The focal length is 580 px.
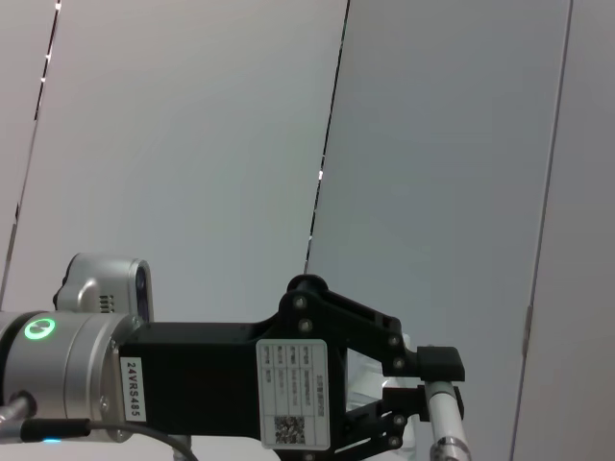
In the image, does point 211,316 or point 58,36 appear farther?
point 211,316

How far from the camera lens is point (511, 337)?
56.1cm

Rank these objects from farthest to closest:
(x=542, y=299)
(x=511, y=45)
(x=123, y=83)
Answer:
(x=123, y=83), (x=511, y=45), (x=542, y=299)

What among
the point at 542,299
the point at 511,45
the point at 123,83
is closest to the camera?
the point at 542,299

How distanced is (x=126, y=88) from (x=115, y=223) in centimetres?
16.7

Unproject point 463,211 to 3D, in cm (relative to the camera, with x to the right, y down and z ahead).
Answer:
(16.3, -2.2, 63.6)

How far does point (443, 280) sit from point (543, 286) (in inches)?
4.84

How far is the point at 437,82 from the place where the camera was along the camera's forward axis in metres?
0.70

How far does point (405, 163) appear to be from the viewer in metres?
0.73

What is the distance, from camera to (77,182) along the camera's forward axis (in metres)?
0.70

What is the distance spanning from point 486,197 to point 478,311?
12.0 centimetres

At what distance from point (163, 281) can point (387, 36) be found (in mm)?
447

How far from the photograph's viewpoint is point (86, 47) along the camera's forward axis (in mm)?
700

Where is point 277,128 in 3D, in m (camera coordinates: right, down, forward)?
(-0.053, -0.149, 0.836)

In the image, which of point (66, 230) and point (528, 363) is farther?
point (66, 230)

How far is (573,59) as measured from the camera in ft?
1.82

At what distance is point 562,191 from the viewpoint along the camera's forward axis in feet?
1.78

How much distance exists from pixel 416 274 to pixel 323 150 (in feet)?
0.93

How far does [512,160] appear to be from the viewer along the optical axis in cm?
59.3

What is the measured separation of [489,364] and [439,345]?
68mm

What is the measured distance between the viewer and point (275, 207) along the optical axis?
0.84 meters

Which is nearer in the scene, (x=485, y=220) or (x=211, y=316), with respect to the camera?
(x=485, y=220)

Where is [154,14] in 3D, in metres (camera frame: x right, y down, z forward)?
(-0.201, -0.274, 0.741)
